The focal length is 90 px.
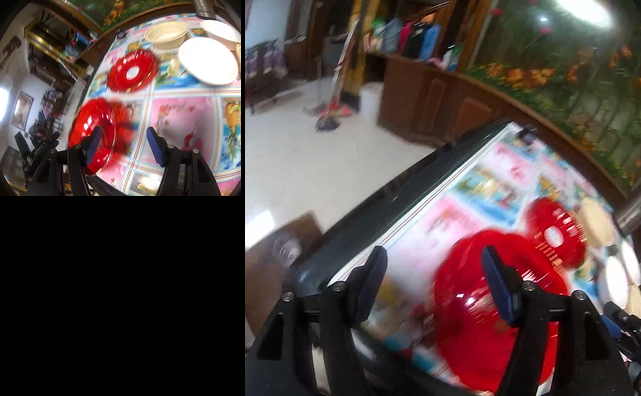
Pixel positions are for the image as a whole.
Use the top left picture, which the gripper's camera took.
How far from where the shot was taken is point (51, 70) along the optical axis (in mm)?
2646

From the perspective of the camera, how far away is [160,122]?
160mm

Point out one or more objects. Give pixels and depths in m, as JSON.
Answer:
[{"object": "worktop", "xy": [180, 120], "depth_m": 0.137}]

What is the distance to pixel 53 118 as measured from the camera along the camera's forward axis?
2665mm

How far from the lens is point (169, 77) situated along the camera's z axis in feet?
0.609

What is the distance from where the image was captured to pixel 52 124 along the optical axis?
2.535 meters

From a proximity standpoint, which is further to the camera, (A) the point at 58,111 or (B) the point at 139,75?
(A) the point at 58,111

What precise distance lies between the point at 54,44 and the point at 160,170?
2480mm

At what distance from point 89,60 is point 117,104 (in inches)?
65.36

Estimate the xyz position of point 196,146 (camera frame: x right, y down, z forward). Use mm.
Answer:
(116, 68, 101)

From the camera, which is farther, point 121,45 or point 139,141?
point 121,45

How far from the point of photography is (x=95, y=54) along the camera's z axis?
4.493ft

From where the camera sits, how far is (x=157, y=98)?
0.609ft

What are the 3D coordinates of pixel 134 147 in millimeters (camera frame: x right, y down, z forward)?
(22, 86, 168)

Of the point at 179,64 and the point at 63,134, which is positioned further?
the point at 63,134

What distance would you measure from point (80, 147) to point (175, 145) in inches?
5.51

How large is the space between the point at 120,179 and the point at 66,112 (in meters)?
3.188

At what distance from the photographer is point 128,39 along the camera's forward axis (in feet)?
1.338
